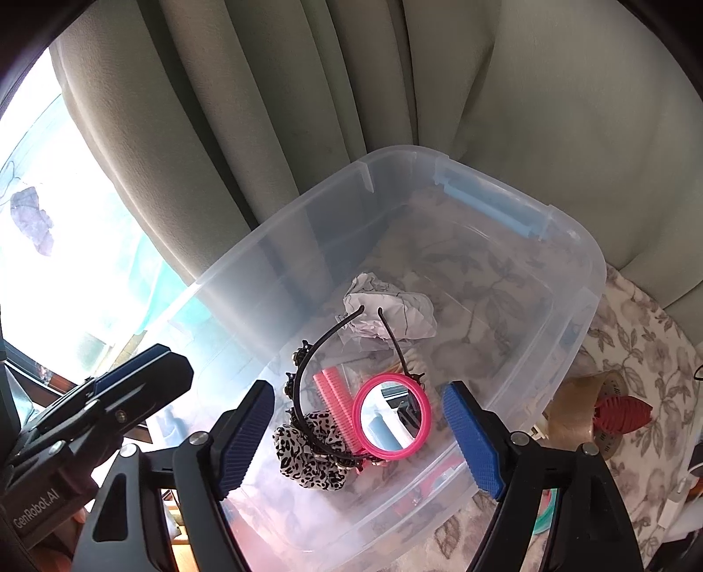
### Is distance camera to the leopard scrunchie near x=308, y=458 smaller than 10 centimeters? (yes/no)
No

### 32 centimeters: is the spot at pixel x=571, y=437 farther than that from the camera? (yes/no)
No

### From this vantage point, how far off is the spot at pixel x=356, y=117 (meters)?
I'd estimate 0.296 meters.

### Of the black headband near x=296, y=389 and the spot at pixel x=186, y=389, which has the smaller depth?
the spot at pixel x=186, y=389

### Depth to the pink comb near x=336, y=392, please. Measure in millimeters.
234 millimeters.

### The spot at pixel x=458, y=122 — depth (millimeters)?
Estimated at 280 millimeters.

